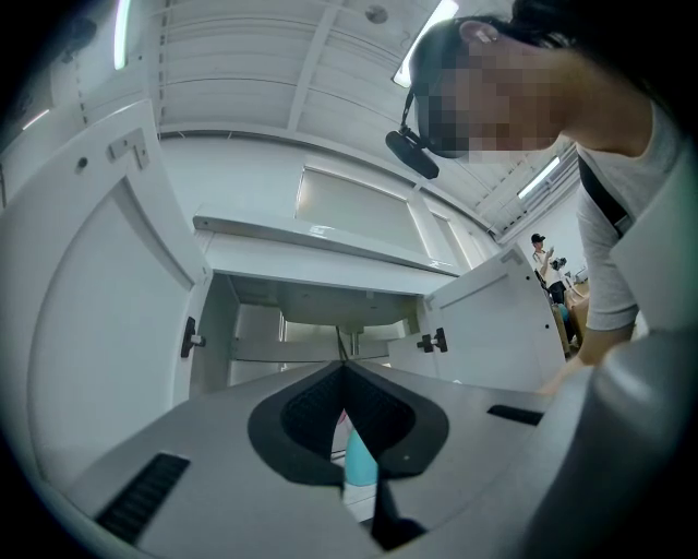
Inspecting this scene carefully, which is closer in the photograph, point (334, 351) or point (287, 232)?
point (287, 232)

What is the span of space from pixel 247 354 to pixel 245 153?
1.85 meters

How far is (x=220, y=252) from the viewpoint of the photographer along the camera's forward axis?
28.4cm

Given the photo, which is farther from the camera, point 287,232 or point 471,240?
point 471,240

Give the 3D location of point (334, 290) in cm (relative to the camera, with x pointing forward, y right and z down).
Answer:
(41.8, -3.6, 2.9)

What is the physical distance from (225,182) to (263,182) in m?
0.30

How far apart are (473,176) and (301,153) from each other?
287.4 centimetres

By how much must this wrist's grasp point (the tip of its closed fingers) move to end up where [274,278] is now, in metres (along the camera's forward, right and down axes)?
(0.206, -0.157, -0.055)

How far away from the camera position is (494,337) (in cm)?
27.2

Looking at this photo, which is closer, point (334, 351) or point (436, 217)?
point (334, 351)

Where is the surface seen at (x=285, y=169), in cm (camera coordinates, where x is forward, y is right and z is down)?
(133.1, -59.6, -104.4)

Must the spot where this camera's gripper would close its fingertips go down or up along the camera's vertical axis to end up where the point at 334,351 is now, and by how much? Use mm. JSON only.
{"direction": "down", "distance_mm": 274}

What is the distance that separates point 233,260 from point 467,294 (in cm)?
52.5

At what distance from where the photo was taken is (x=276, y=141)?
1.60m

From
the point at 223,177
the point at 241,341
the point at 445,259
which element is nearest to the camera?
the point at 241,341

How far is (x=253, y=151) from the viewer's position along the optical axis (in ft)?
4.36

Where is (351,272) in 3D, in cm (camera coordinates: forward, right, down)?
(39.5, 0.8, -1.8)

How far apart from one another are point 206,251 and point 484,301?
60.4 cm

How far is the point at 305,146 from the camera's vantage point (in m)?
1.75

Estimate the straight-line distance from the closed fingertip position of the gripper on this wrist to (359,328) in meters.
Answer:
0.51

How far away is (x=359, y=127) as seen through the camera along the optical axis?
5.299ft

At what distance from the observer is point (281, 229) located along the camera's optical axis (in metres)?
0.33

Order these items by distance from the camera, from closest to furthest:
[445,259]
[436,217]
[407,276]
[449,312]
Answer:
[449,312] < [407,276] < [445,259] < [436,217]

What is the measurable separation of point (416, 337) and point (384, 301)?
0.545ft

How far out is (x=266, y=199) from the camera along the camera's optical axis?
1.05 m

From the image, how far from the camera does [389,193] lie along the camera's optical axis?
7.131ft

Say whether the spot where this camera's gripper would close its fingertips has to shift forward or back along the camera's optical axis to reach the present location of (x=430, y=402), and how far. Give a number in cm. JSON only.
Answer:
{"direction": "back", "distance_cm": 5.0}
